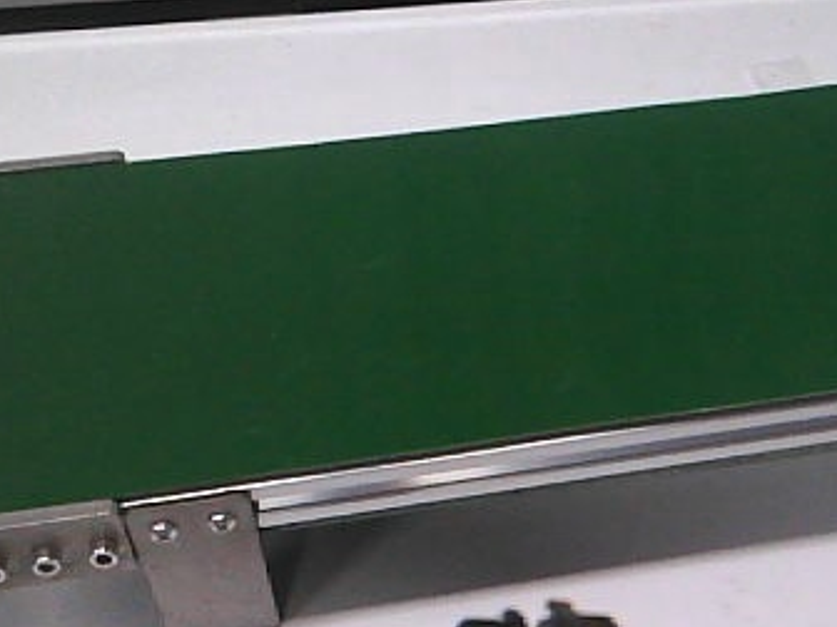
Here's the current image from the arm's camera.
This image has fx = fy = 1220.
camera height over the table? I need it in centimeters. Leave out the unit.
33.7

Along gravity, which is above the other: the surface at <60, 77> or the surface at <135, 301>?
surface at <135, 301>

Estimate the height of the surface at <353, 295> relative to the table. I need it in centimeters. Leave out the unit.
6.8

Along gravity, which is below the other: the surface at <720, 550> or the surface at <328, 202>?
surface at <720, 550>

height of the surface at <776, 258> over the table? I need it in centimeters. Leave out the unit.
7.0

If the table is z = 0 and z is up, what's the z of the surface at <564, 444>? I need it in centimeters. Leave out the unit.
6.7

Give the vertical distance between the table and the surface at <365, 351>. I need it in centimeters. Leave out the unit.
6.9

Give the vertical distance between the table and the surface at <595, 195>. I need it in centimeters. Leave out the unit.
6.9

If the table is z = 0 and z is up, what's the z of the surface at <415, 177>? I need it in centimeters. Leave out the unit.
6.8

